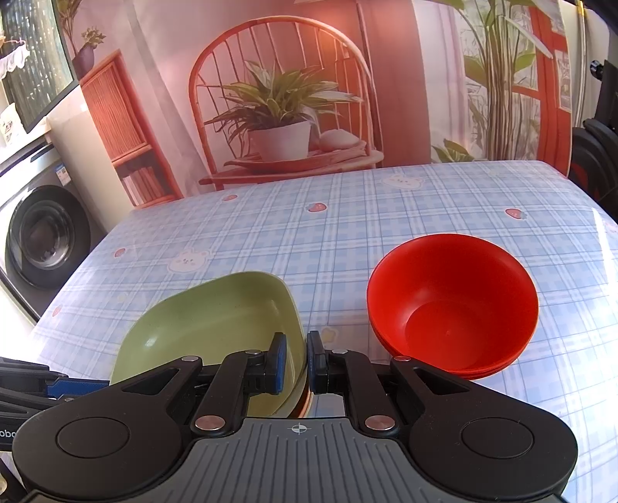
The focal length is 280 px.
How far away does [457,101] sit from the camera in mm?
481

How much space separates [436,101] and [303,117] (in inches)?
11.83

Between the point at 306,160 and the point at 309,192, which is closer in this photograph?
the point at 309,192

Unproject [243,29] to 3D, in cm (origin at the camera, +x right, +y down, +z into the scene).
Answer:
(-11.0, -49.9, 44.4)

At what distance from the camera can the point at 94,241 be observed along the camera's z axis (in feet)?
4.248

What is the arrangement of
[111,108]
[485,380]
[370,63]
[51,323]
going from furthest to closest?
[111,108], [370,63], [51,323], [485,380]

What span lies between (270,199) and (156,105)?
451 millimetres

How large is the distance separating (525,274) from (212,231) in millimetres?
400

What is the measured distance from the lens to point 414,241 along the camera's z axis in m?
0.214

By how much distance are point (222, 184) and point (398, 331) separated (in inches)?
26.08

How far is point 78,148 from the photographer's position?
1041 mm

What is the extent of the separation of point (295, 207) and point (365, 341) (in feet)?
0.835

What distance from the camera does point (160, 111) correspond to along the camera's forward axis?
1.961ft

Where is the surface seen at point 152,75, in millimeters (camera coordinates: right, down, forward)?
(-354, -474, 526)

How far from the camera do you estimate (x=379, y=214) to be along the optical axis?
36.0 cm

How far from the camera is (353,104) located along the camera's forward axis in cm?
54.1

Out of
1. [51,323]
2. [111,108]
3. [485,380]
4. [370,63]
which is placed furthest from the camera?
[111,108]

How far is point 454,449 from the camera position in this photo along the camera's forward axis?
4.3 cm

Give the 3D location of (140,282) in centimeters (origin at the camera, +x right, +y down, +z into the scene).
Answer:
(-22.3, 1.9, 36.8)

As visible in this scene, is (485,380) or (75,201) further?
(75,201)

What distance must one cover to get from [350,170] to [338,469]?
67.5 cm

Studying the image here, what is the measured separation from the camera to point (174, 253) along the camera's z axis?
40.5cm
